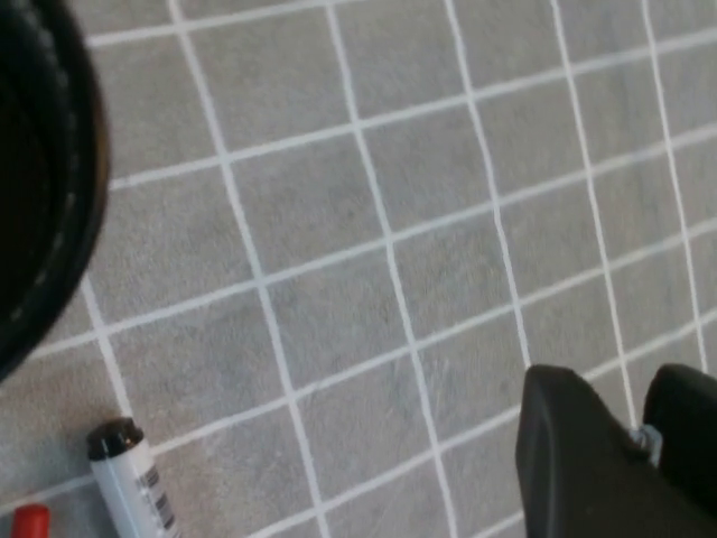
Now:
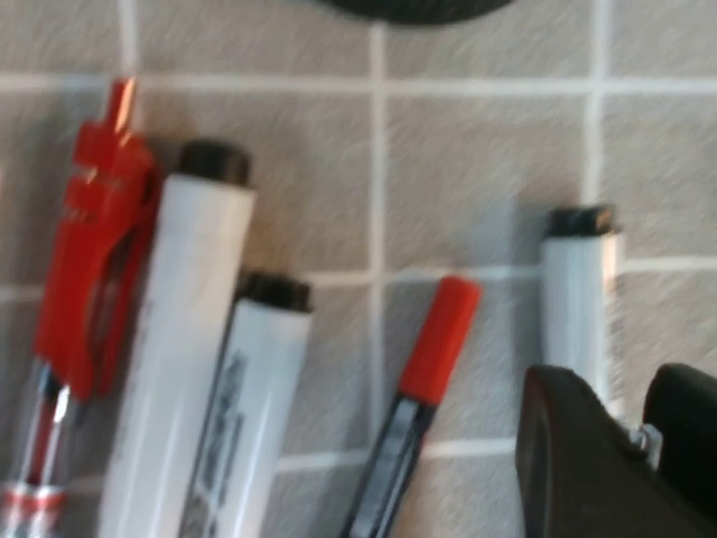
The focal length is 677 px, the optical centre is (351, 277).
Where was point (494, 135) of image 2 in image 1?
[26, 393]
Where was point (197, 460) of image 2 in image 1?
out of view
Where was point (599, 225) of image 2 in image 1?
[118, 445]
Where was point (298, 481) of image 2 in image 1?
out of view
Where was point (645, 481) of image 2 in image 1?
on the gripper
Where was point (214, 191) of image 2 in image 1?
out of view
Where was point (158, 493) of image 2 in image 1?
out of view
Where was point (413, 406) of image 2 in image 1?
out of view
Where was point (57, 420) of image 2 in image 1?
out of view
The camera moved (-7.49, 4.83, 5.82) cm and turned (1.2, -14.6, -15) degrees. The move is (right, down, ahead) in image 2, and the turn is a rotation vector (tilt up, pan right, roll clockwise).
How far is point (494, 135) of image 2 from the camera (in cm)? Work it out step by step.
Same point in image 1: (26, 393)
Lens distortion: small
With the camera's turn undone = (26, 393) rotated by (-1.2, 14.6, 15) degrees = (198, 337)
Disparity in x = 198 − 494 = -296 px
Pixels from centre = 198 − 351 = -153 px
Depth = (focal length × move right − pixels from centre × move ahead) / disparity = (677 × (-7.49) − (-153) × 5.82) / (-296) = (-5070.73 − (-890.46)) / (-296) = -4180.27 / (-296) = 14.1 cm
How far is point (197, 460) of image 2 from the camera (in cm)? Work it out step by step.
Same point in image 1: out of view, so can't triangulate
Depth by eye ≈ 13.2 cm
